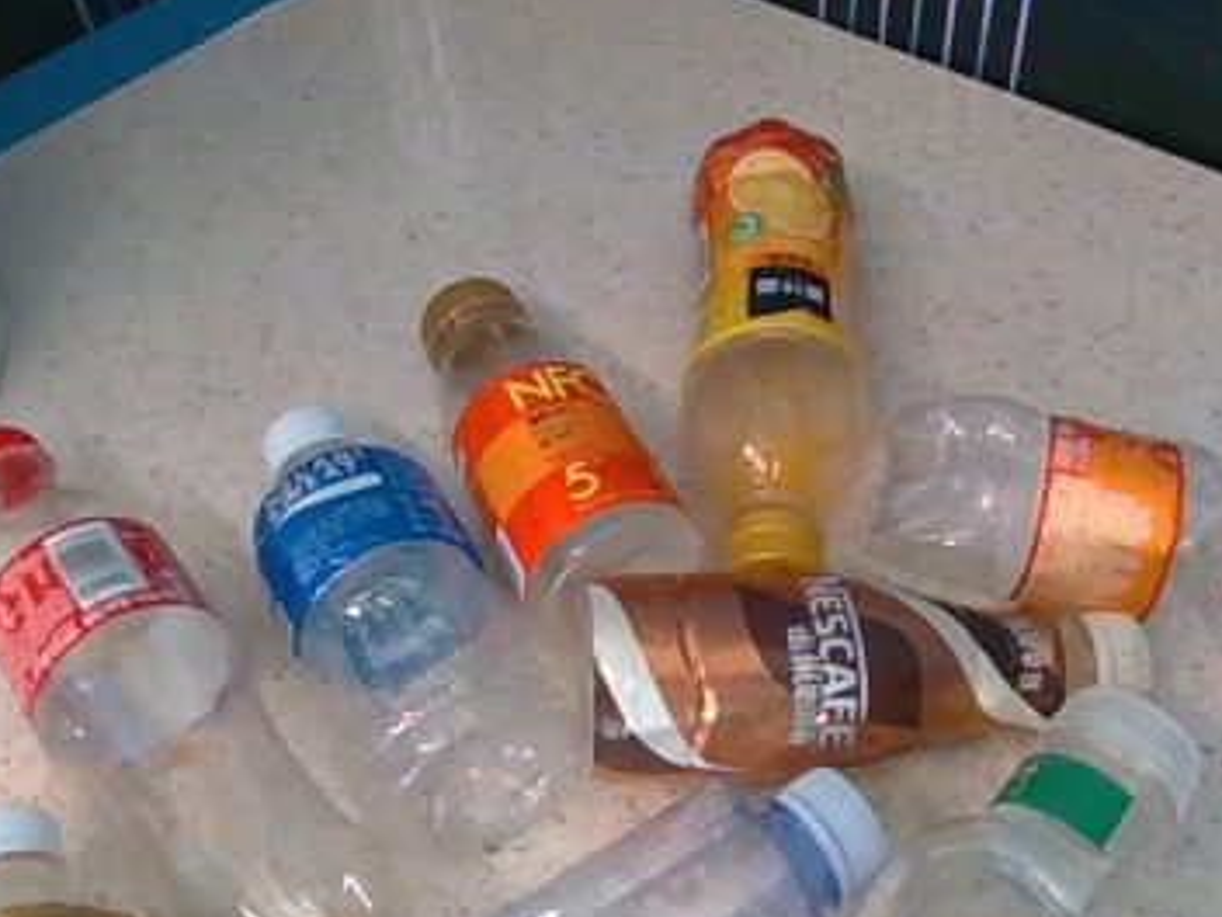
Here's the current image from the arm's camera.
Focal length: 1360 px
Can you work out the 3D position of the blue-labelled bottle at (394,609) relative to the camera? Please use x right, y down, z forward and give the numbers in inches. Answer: (-2.6, 1.8, 15.2)
